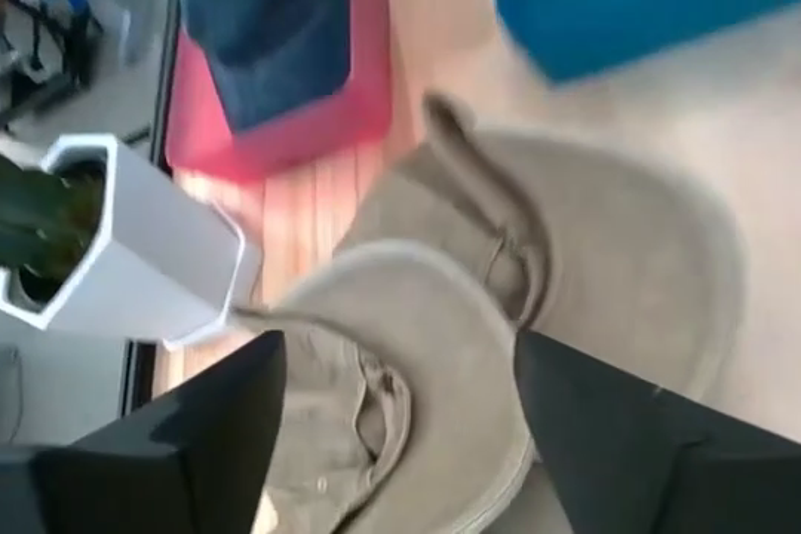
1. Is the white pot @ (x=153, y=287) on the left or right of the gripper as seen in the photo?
Left.
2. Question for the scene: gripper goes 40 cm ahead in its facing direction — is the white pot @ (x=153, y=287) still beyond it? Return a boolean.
False
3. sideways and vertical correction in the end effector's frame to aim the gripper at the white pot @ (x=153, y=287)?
Left 15.0 cm, then down 6.5 cm.
